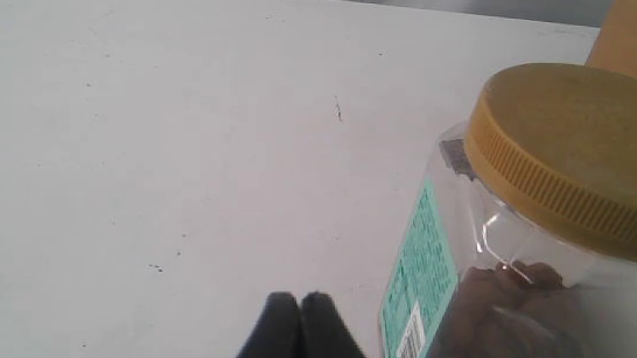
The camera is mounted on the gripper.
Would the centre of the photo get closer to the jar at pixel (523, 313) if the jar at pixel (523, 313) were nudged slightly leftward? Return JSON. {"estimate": "yes"}
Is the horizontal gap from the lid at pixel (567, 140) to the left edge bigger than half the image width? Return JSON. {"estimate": "yes"}
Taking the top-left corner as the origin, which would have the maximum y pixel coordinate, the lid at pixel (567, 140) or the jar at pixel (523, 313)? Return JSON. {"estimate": "the jar"}
